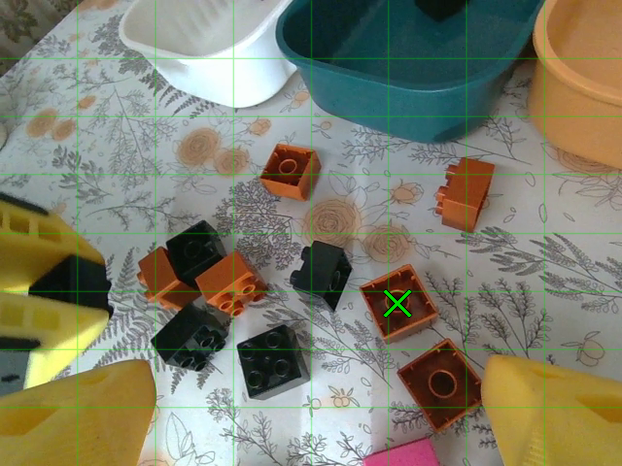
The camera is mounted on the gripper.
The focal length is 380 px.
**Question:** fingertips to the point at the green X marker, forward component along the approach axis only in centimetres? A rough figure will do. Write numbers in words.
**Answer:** ten centimetres

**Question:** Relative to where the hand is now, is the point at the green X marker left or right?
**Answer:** right

